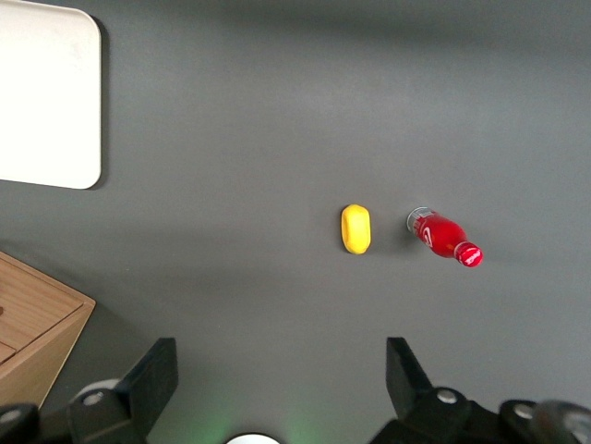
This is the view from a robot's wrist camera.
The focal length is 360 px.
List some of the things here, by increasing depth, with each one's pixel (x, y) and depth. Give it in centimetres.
red soda bottle: [441, 235]; 48.4 cm
wooden box: [42, 318]; 53.1 cm
white tray: [50, 59]; 53.5 cm
yellow object: [355, 223]; 55.8 cm

